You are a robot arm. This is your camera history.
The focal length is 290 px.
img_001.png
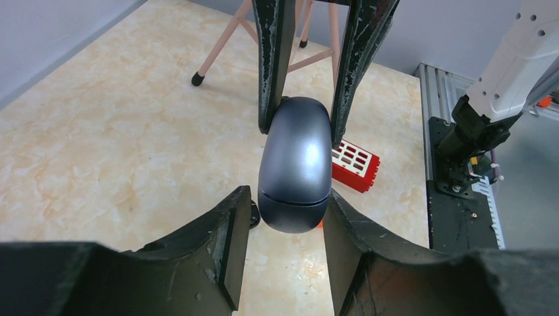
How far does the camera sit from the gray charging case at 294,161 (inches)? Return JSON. {"estimate_in": 4.2}
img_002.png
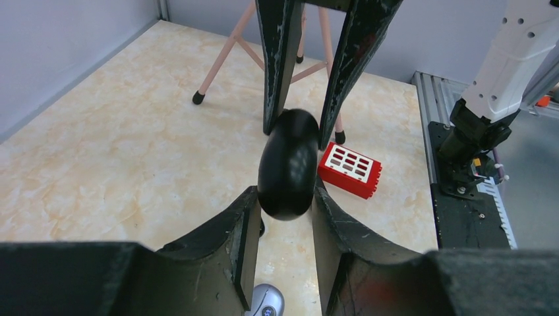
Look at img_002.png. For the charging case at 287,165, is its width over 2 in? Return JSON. {"estimate": false}
